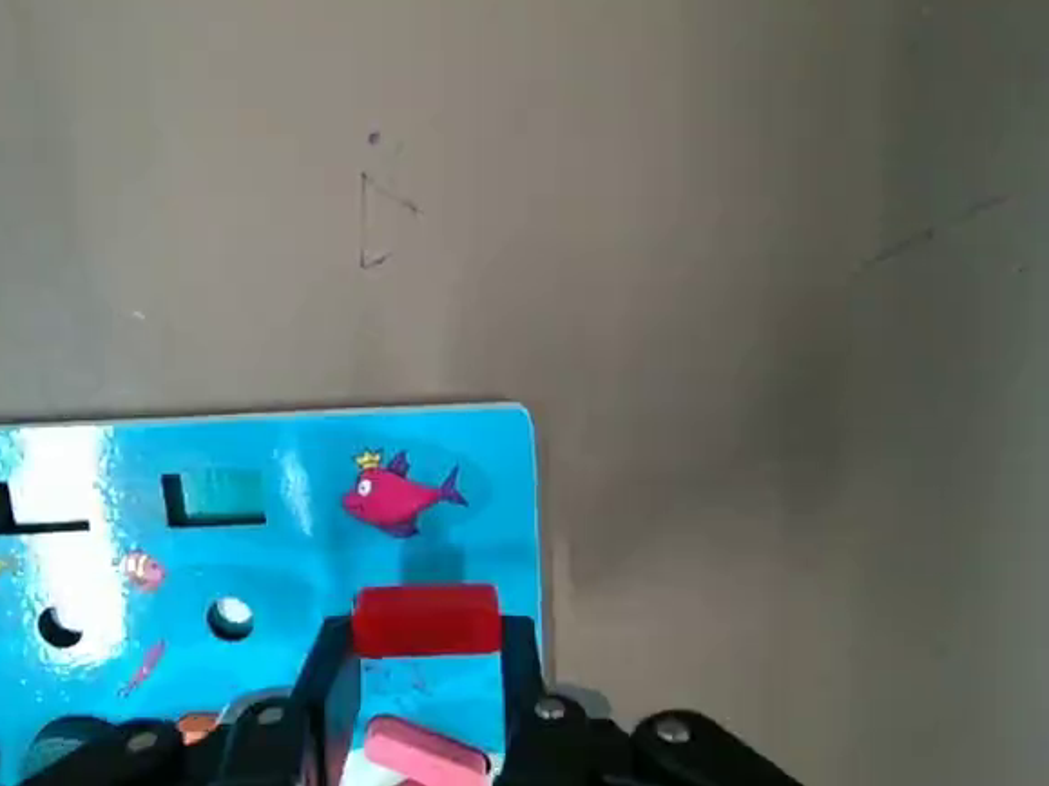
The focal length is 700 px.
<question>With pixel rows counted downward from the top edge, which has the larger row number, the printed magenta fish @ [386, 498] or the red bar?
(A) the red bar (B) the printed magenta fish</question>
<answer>(A)</answer>
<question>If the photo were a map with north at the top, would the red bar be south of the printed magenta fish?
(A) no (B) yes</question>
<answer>(B)</answer>
